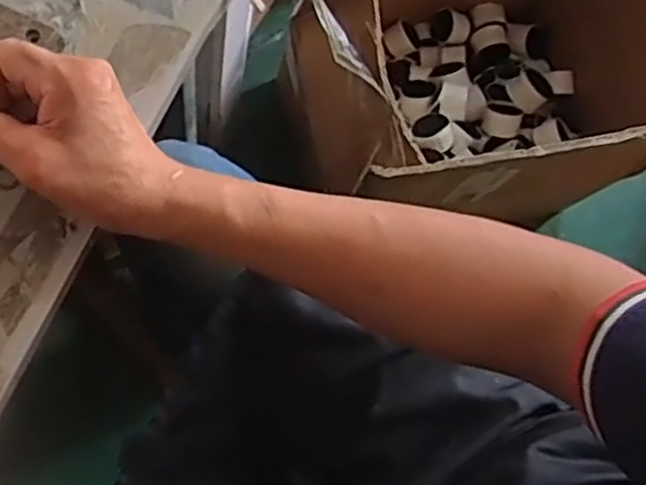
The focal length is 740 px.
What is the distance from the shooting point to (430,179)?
845 millimetres

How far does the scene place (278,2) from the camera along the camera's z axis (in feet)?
4.145

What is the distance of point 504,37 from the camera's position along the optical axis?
1.159 m

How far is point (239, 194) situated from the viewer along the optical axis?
406 mm

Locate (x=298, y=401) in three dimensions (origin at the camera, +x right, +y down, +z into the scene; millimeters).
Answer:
(-21, 113, 558)

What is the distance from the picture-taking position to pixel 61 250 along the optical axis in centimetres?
42.8

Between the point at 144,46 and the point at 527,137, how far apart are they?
2.626ft

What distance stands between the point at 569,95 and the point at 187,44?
2.693ft

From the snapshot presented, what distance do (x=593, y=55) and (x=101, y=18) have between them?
866mm

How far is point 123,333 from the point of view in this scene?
551 mm

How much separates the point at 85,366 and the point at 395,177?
41.9 cm

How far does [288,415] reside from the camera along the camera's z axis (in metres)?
0.555

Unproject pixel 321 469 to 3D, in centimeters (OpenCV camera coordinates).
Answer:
(-0.5, 15.5, 54.4)

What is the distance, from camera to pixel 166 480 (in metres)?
0.553

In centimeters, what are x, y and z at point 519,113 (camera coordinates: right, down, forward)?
(28.6, -19.8, 113.5)

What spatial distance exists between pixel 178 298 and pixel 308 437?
0.135 meters

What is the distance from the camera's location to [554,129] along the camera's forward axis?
3.683ft

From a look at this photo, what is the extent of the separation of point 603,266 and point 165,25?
0.975ft
